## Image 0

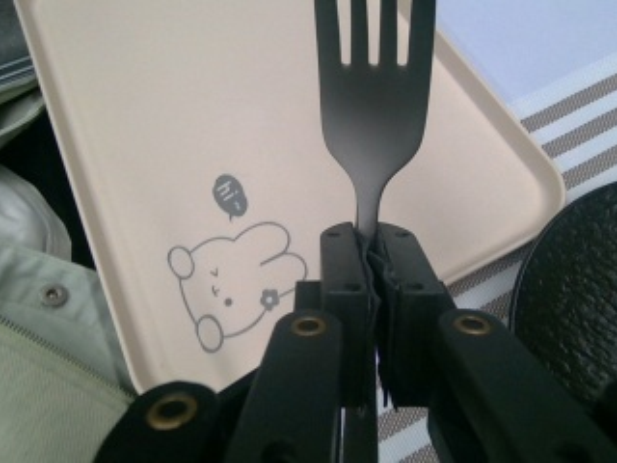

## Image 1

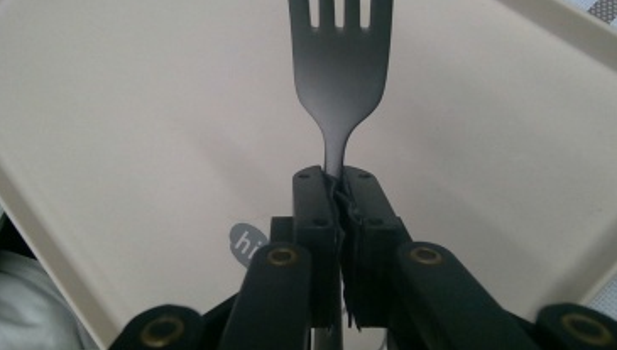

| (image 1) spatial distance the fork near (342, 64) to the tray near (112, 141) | 0.168 meters |
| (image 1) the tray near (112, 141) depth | 0.212 meters |
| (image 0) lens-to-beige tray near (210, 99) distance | 0.298 meters |
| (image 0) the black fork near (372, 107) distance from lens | 0.099 meters |
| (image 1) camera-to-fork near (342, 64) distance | 0.098 meters |
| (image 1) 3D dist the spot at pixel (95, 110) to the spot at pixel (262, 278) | 0.204 meters |
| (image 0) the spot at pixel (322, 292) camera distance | 0.079 meters |
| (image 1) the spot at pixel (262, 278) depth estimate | 0.064 meters |
